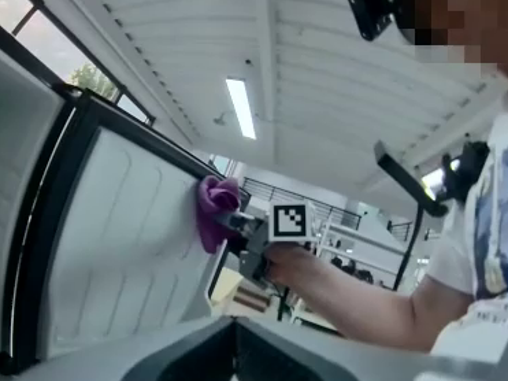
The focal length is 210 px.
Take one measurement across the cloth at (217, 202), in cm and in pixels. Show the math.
True span ≈ 13.7 cm
Edge pixels: (217, 177), (217, 248)
Apparent span = 248 - 177 = 71 px
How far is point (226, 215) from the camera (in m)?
0.362
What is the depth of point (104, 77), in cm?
220.7
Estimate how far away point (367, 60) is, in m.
1.264
